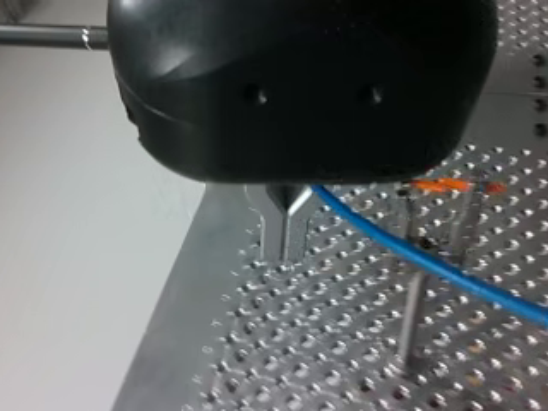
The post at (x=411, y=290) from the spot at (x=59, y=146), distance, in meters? 0.405 meters
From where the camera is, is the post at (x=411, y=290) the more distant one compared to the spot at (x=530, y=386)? no
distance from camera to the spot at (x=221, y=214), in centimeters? 41.4 centimeters
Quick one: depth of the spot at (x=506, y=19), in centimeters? 52.9 centimeters
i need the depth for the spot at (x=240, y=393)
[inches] 12.7 inches
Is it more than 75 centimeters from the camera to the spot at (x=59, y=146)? no
